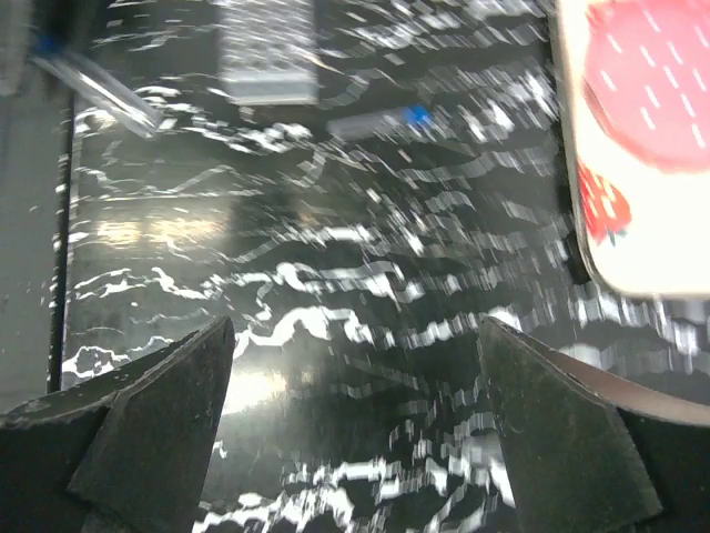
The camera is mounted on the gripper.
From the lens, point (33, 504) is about 6.1 centimeters away.
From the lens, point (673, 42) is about 42.4 centimeters away.
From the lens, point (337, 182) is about 38.4 centimeters away.
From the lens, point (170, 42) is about 40.5 centimeters away.
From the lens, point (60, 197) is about 36.4 centimeters away.
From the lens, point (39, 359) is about 33.3 centimeters away.
